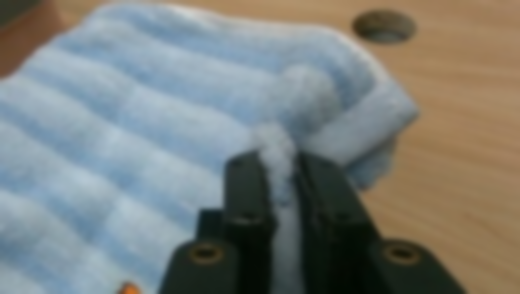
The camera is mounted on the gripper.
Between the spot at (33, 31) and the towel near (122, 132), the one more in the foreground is the towel near (122, 132).
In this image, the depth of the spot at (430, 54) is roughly 31.1 cm.
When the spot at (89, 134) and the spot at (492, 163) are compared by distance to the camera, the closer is the spot at (89, 134).
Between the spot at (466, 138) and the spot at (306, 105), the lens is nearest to the spot at (306, 105).
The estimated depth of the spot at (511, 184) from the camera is 23.1 cm.
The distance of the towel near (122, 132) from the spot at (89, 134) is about 1.0 cm.
